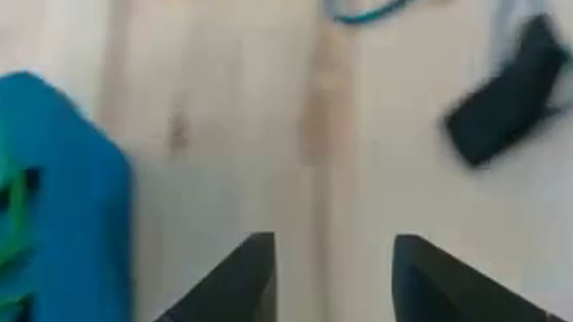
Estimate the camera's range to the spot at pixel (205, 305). 77 mm.
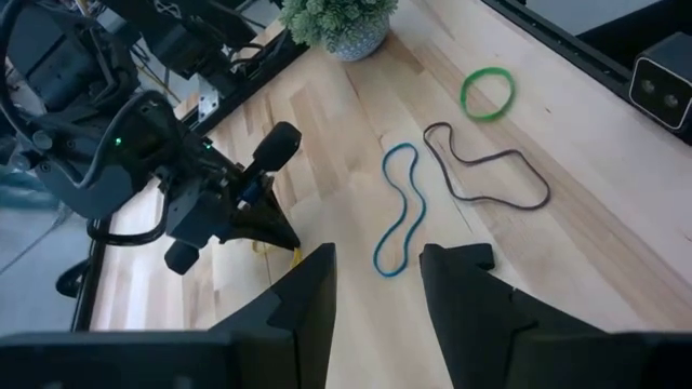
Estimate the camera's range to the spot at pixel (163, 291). 481 mm.
